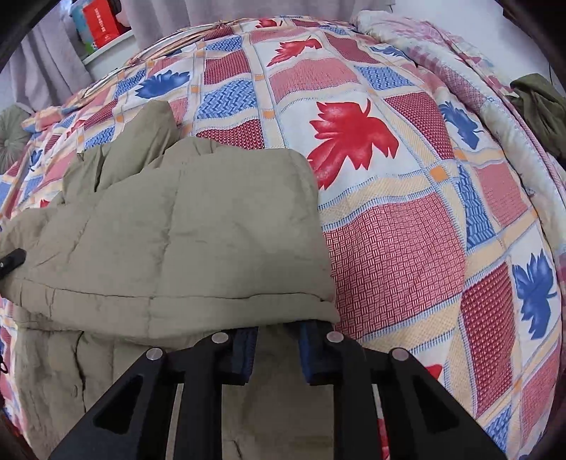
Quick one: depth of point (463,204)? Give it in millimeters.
151 mm.
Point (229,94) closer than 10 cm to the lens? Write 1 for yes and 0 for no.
0
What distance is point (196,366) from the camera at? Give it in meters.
0.062 m.
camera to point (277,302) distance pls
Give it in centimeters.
9.7 cm.
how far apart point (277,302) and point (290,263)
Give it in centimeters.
2.4 cm.
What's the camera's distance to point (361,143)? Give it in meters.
0.203 m.
